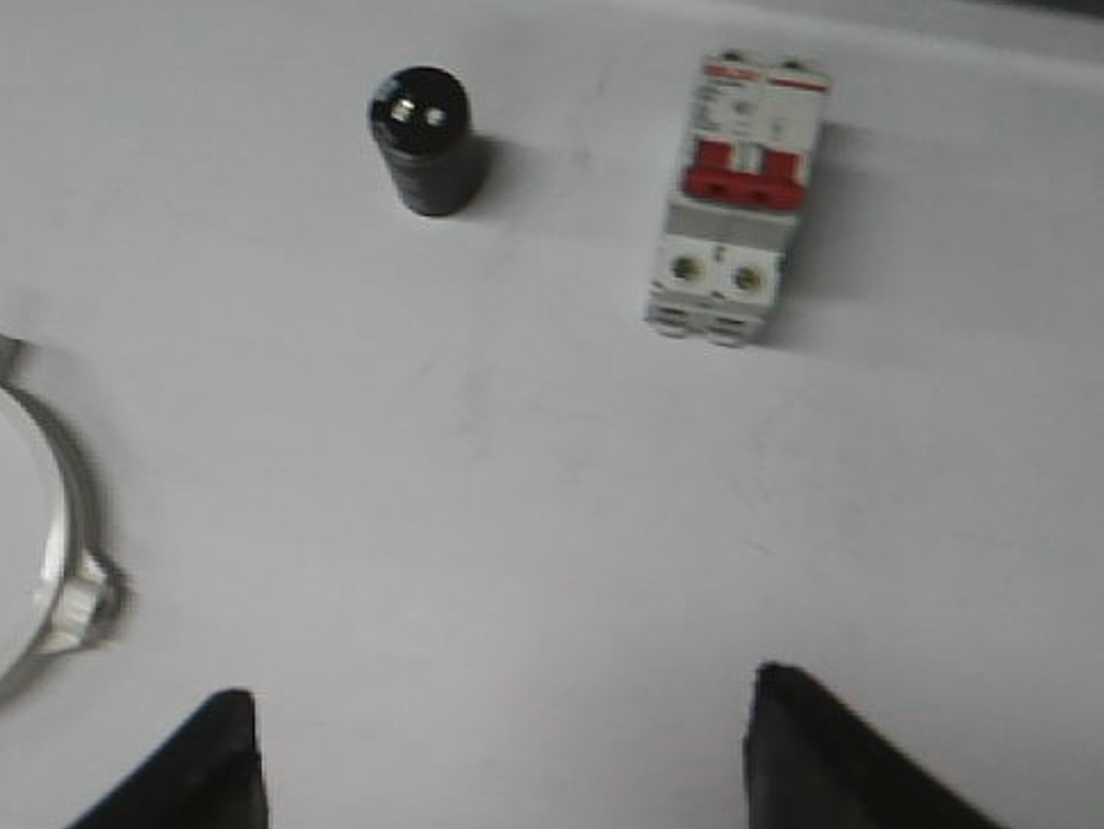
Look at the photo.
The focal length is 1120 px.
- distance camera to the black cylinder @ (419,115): 33.2 cm
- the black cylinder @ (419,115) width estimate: 2.7 cm
